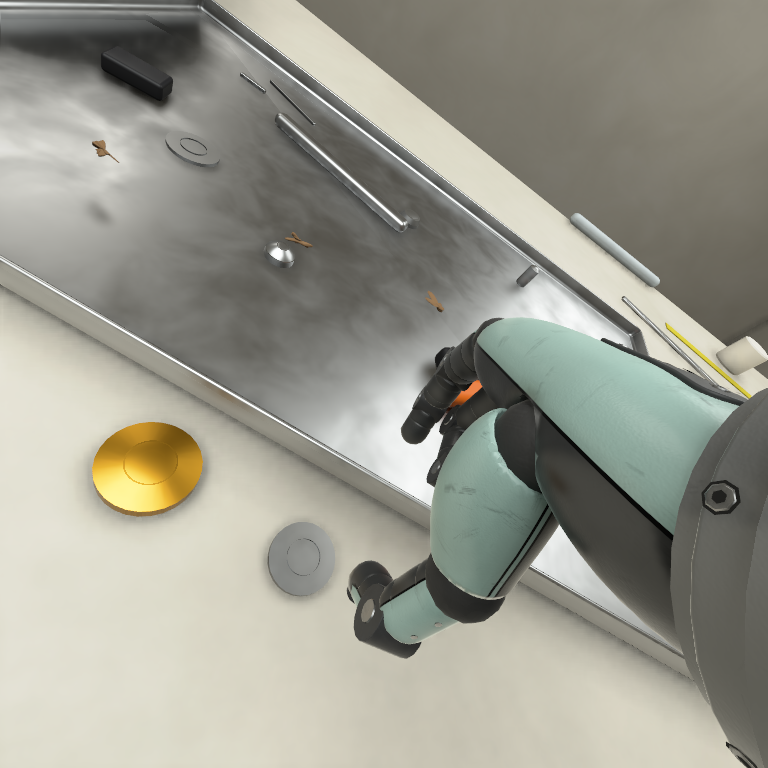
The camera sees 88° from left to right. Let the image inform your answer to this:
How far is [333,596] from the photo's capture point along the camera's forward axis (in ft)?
0.82

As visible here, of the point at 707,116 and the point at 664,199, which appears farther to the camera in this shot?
the point at 664,199

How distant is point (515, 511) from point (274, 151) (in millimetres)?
549

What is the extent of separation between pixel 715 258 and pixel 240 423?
259.0 centimetres

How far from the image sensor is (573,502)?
0.07 meters

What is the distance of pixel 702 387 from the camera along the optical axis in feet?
0.22

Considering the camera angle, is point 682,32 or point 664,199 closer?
point 682,32

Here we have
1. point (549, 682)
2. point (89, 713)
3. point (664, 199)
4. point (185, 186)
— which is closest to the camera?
point (89, 713)

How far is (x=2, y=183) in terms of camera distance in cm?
28.7

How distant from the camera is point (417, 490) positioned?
321 millimetres

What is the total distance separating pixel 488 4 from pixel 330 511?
219.6cm

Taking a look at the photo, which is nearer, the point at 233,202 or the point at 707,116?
the point at 233,202

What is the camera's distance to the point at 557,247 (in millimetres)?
887

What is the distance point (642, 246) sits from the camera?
6.801 ft

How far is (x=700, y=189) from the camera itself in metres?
1.85

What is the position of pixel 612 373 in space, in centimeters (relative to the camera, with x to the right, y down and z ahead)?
(4.3, -0.2, 7.5)

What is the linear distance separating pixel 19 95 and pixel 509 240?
2.193 feet

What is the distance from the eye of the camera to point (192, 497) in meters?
0.24

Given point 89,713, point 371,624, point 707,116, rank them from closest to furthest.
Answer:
point 371,624 < point 89,713 < point 707,116

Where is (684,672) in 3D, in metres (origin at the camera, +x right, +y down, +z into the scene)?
(0.270, 0.259, 0.353)

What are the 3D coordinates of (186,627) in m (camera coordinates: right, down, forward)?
(-0.104, 0.128, 0.207)

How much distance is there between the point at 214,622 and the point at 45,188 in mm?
338

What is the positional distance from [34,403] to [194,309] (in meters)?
0.12
